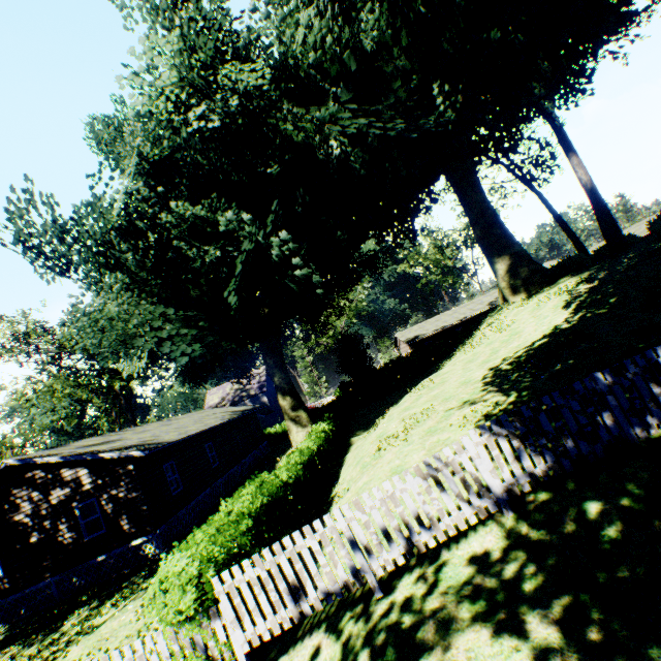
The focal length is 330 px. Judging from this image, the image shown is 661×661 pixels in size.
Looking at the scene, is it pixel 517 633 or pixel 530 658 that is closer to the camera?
pixel 530 658

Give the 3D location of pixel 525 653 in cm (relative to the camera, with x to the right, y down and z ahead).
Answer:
(215, 357, 365)

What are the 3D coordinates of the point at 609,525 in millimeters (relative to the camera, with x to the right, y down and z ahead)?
(3718, 2591, 4398)

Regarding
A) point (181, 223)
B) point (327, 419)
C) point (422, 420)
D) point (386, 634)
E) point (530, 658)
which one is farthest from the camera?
point (327, 419)

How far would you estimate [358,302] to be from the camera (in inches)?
2694

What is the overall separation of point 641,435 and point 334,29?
17.7m

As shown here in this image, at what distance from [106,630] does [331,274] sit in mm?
17242

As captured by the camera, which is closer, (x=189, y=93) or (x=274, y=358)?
(x=189, y=93)

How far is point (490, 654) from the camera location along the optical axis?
3824 millimetres

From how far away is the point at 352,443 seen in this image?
64.6 feet

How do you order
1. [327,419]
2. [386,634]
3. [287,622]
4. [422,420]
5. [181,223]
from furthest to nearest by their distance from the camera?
[327,419]
[181,223]
[422,420]
[287,622]
[386,634]

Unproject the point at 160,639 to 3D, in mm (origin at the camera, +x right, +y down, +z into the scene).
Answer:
(-2817, 5129, 5480)

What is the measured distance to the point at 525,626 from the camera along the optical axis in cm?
390

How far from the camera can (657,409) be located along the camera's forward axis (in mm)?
5492

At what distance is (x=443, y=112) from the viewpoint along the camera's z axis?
582 inches

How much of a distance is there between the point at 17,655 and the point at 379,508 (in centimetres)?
1333

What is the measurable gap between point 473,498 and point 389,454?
5218mm

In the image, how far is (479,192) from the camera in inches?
792

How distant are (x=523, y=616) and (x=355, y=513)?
2502mm

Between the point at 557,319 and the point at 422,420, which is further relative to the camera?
the point at 557,319

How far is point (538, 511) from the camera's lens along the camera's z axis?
518 cm

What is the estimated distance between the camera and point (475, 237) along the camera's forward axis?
68.5 ft

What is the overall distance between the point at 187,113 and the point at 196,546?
15.2 metres
